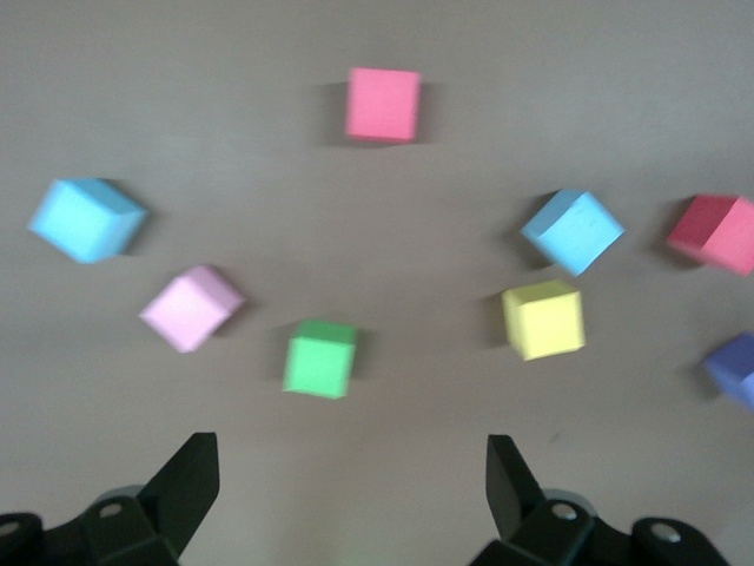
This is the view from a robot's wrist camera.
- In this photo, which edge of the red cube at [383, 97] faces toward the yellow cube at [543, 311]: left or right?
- right
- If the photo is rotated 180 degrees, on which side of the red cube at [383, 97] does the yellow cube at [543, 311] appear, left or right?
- left
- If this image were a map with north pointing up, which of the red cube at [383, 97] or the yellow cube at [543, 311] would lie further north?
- the red cube
